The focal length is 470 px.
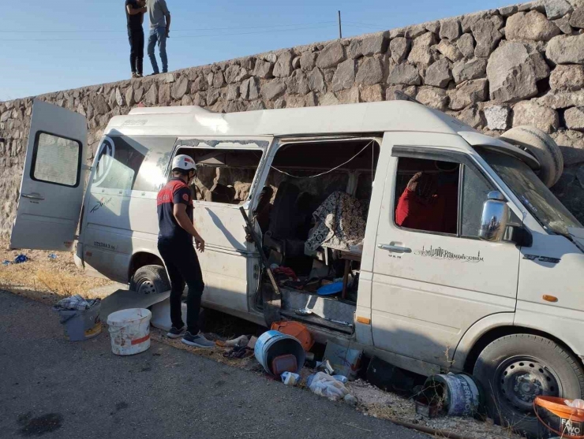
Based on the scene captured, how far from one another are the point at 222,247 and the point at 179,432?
2.14 meters

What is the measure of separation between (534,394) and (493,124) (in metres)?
3.64

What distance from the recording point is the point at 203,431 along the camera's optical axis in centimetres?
325

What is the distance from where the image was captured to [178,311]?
5.00 meters

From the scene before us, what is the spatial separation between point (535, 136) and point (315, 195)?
2.91m

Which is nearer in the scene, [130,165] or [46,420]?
[46,420]

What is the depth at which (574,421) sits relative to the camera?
2.99m

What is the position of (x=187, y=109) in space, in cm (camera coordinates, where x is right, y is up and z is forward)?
(-136, 142, 615)

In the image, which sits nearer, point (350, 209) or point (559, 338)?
point (559, 338)

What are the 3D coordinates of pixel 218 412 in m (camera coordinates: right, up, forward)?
(-0.55, -1.43, 3.50)

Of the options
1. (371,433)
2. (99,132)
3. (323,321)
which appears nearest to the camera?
(371,433)

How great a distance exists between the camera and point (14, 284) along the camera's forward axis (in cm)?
712

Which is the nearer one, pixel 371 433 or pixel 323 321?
pixel 371 433

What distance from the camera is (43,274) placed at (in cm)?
759

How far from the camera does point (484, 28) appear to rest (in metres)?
6.05

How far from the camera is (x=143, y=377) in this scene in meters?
4.02

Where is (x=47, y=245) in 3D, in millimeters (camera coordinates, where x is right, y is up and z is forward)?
(-3317, -354, 6430)

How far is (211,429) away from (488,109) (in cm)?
499

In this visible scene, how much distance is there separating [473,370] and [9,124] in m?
12.6

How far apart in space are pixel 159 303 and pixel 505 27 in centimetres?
536

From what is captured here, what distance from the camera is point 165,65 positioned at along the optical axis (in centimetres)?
1011

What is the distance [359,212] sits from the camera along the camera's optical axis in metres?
5.65

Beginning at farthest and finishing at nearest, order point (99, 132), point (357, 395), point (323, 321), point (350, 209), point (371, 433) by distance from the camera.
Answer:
1. point (99, 132)
2. point (350, 209)
3. point (323, 321)
4. point (357, 395)
5. point (371, 433)
